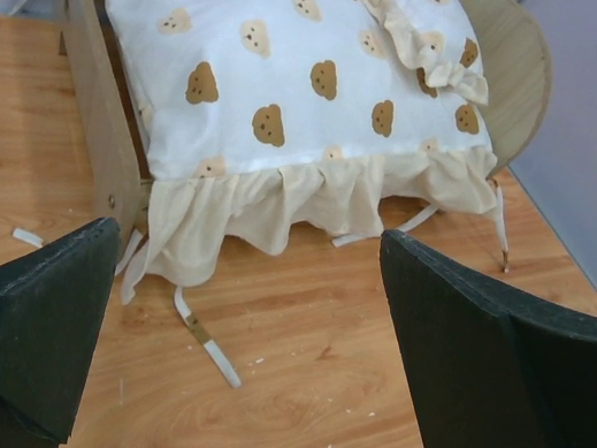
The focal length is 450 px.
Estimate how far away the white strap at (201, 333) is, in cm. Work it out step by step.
Actual span ≈ 10.4 cm
Opposite edges: (175, 293), (236, 387)
Span in the image = √((236 - 175)² + (387 - 293)²) = 112 px
Distance = focal length × actual span / span in the image = 450 × 10.4 / 112 = 41.8 cm
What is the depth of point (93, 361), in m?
0.39
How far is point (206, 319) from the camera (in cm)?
44.2
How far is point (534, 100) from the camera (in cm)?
53.1
